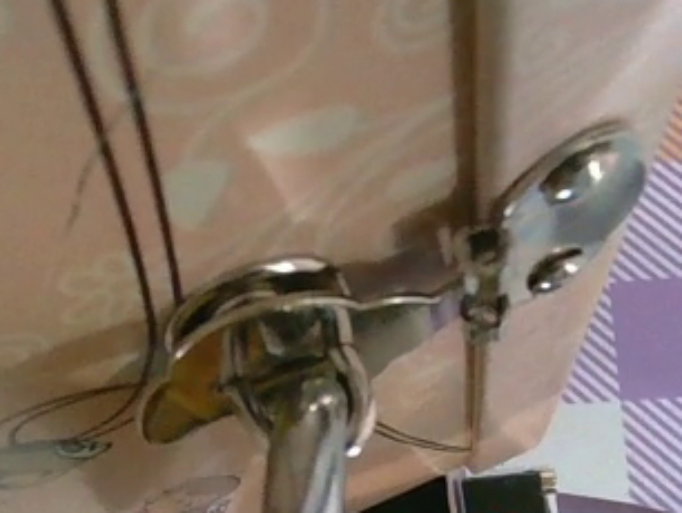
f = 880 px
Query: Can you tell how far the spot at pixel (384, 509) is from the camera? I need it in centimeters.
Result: 17.9 centimeters
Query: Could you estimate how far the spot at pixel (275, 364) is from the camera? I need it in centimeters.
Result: 6.6 centimeters
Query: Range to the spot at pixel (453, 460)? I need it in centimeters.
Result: 15.8 centimeters
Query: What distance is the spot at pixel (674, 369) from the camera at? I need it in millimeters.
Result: 647 millimeters
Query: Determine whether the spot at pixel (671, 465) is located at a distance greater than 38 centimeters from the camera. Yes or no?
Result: yes
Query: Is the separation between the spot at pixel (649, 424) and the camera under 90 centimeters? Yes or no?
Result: yes
